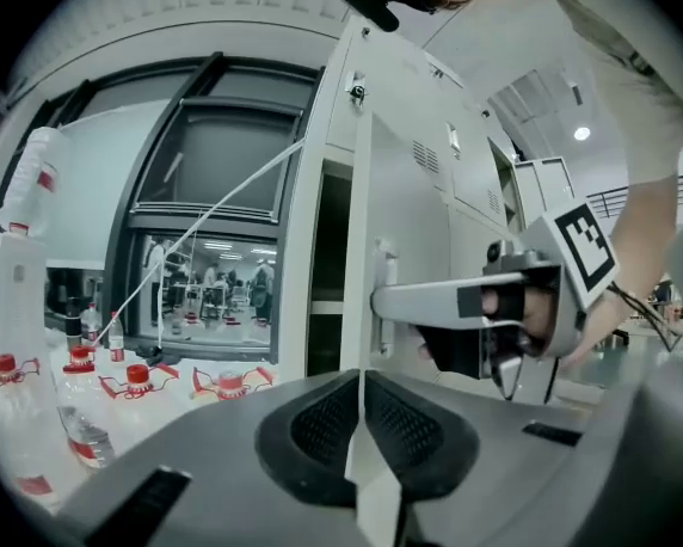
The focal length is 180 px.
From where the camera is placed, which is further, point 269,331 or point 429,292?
point 269,331

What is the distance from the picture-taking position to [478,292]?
3.28 inches

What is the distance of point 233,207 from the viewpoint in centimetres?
87.0

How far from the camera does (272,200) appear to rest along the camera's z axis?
3.314ft

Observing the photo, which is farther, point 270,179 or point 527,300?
point 270,179

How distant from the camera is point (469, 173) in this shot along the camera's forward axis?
37.6 centimetres

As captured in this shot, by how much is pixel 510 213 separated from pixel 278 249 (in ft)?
3.827

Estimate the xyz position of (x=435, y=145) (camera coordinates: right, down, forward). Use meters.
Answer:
(0.208, -0.301, 0.336)

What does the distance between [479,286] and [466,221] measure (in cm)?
35.2

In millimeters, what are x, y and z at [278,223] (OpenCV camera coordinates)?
(-339, -268, 947)

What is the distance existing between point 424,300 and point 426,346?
0.067 metres

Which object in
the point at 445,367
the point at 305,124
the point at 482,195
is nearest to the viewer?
the point at 445,367

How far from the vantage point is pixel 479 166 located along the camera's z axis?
0.404 m

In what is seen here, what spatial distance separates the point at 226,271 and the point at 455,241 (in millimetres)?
1009

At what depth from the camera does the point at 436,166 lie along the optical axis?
0.327 metres

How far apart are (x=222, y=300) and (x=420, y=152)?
1041mm

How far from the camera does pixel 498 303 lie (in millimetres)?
83

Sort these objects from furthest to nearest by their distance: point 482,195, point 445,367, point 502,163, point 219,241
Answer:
point 219,241 → point 502,163 → point 482,195 → point 445,367

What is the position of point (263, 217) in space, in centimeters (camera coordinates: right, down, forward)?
(-41.8, -29.7, 91.9)

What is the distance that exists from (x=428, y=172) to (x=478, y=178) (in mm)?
227

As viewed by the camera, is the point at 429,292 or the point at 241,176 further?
the point at 241,176

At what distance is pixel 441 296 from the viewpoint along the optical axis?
0.310 feet

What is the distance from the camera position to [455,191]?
341mm
